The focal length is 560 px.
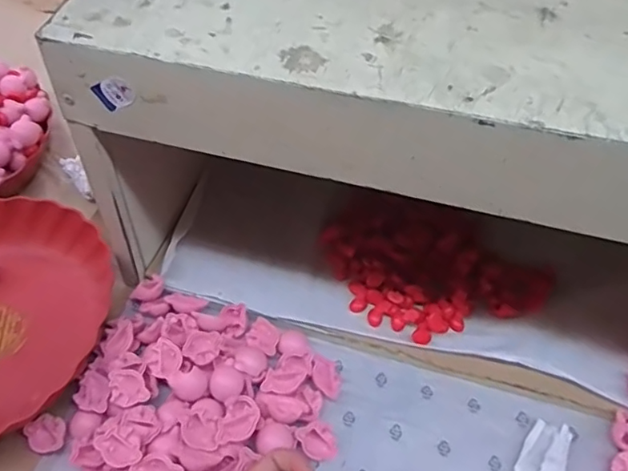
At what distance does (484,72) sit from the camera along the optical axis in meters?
0.307

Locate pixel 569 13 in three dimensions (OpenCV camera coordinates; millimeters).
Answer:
(152, -134, 346)

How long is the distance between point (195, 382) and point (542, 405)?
0.952 ft

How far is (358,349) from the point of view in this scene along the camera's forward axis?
0.508 metres

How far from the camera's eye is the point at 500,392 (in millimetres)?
496

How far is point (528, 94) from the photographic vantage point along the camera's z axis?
29.7 centimetres

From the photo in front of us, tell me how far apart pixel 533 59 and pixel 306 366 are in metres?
0.294

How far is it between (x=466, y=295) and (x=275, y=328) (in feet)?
0.565

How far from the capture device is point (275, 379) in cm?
47.2

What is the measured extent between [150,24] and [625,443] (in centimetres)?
46.7

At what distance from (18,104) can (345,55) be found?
1.499 ft

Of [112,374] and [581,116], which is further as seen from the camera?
[112,374]

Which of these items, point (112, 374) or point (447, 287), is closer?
point (112, 374)

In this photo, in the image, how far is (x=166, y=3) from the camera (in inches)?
13.29

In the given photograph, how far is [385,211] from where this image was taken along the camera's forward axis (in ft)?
1.790

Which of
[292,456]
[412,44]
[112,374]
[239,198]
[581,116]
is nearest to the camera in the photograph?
[581,116]

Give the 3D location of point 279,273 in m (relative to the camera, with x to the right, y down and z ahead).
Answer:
(-0.035, 0.037, 0.546)

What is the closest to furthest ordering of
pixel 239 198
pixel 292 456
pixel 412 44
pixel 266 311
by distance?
pixel 412 44 → pixel 292 456 → pixel 266 311 → pixel 239 198

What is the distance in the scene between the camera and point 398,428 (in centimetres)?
46.9

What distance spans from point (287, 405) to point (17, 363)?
0.250 m

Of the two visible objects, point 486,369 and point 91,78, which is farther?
point 486,369

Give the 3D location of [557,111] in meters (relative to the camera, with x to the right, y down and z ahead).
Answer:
(0.121, -0.063, 0.290)

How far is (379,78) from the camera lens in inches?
11.86
